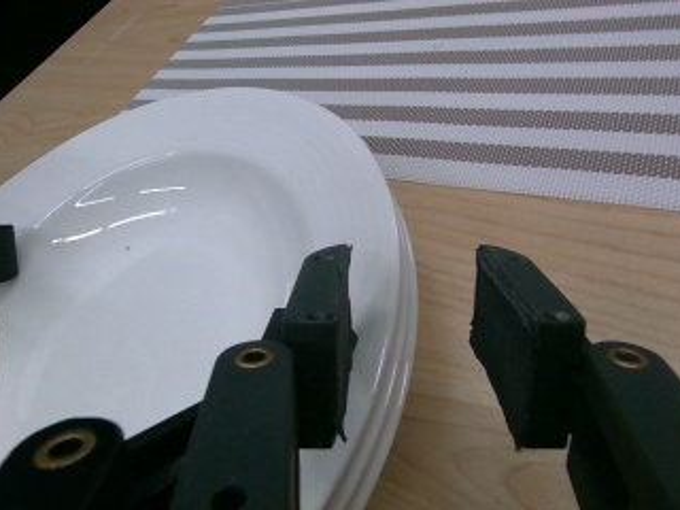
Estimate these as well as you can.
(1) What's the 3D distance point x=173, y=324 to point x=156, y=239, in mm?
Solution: about 43 millimeters
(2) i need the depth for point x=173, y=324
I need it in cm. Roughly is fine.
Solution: about 18 centimeters
